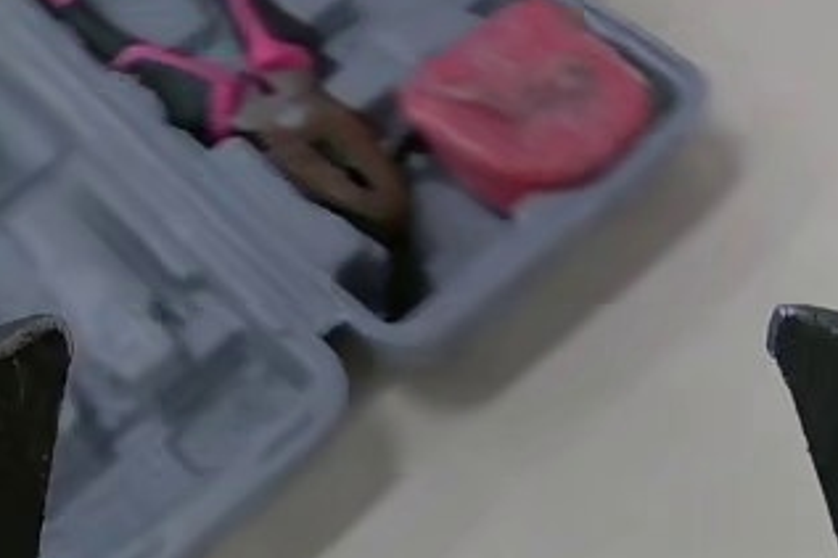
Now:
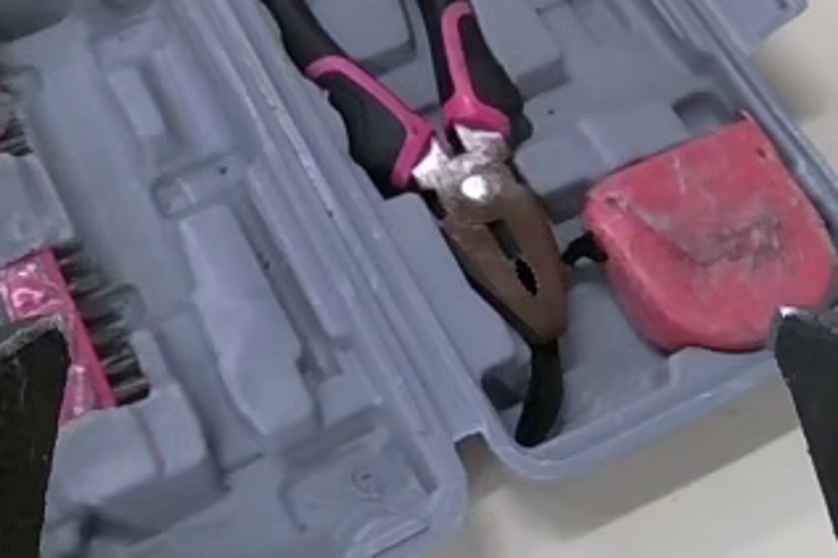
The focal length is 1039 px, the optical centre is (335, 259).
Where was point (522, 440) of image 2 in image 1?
[389, 318]
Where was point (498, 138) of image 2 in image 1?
[304, 72]
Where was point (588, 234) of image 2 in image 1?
[409, 129]
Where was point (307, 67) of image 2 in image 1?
[113, 61]
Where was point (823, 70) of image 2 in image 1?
out of view
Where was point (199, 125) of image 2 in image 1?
[25, 145]
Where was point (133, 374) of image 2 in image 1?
out of view
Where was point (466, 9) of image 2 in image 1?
out of view
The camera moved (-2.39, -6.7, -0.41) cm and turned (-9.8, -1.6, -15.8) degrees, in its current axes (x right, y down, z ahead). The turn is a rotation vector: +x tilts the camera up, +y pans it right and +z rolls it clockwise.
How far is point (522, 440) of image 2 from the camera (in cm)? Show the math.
Same point in image 1: (389, 318)
Lens distortion: small
With the camera's turn undone = (389, 318) rotated by (9.8, 1.6, 15.8) degrees = (424, 159)
Shift in y = 159 - 440 = -281 px
Pixels from centre = 159 - 259 = -100 px
Depth = (focal length * move down - pixels from centre * move ahead) / shift = (1039 * (-6.7) - (-100) * (-0.41)) / (-281) = (-6961.3 - 41) / (-281) = -7002.3 / (-281) = 24.9 cm
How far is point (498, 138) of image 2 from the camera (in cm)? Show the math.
Same point in image 1: (304, 72)
Lens distortion: small
With the camera's turn undone = (304, 72) rotated by (9.8, 1.6, 15.8) degrees = (412, -114)
Shift in y = -114 - 138 = -252 px
Pixels from centre = -114 - 259 = -373 px
Depth = (focal length * move down - pixels from centre * move ahead) / shift = (1039 * (-6.7) - (-373) * (-0.41)) / (-252) = (-6961.3 - 152.93) / (-252) = -7114.23 / (-252) = 28.2 cm
